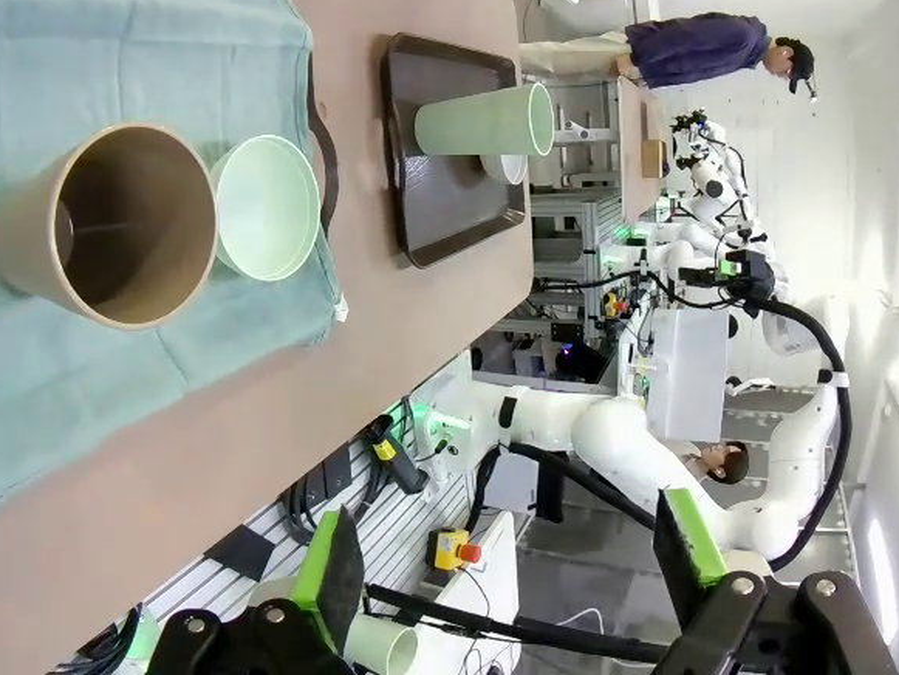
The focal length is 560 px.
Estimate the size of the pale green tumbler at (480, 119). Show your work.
Real size ≈ 17.1 cm
Edges: (417, 119), (553, 119)
Apparent size = 553 - 417 = 136 px
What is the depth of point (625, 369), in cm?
246.5
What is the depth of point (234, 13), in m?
0.384
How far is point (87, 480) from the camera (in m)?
0.318
